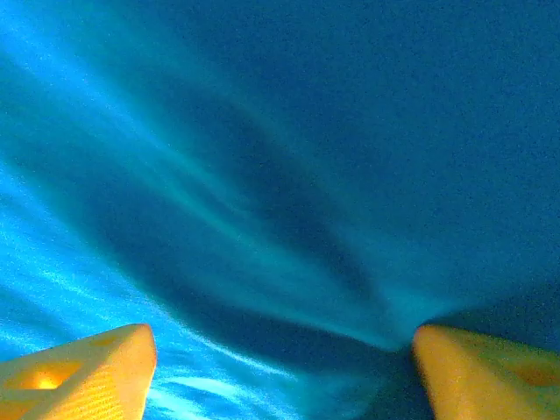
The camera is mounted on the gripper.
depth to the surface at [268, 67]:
6.3 cm
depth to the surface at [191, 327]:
10.3 cm
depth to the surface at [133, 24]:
6.5 cm
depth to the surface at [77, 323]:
11.5 cm
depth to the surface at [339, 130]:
6.6 cm
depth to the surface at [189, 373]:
11.6 cm
